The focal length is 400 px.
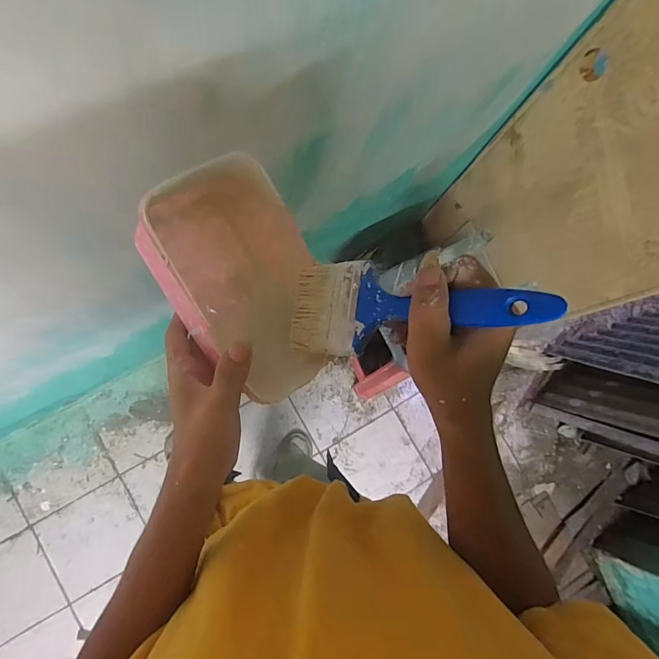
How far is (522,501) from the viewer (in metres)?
1.520

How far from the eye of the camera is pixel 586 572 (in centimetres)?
148.0

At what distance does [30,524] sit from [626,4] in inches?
75.28

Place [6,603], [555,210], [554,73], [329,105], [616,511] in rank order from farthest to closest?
[616,511]
[6,603]
[555,210]
[554,73]
[329,105]

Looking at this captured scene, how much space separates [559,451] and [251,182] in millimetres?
1639

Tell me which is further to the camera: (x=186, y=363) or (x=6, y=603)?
(x=6, y=603)

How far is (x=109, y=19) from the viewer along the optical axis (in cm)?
30.9

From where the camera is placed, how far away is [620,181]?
87.0cm

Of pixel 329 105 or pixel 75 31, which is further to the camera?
pixel 329 105

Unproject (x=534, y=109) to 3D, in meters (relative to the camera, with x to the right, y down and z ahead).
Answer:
(0.457, -0.494, 0.972)

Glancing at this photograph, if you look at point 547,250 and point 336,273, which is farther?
point 547,250

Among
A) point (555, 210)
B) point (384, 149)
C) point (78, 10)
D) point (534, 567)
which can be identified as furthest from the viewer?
point (555, 210)

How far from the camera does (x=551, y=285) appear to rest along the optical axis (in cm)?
108.5

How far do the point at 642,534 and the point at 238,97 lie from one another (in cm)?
188.8

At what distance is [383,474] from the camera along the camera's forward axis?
4.620 ft

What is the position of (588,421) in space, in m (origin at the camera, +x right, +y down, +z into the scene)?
(0.827, 0.302, 1.340)

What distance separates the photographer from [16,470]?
1.204m

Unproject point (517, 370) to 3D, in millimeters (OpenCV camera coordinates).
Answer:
(715, 164, 1592)

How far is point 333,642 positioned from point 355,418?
1.236m

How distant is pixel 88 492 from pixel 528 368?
1672mm

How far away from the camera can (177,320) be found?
34.3cm

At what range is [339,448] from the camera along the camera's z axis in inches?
55.42

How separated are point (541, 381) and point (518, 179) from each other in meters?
0.878
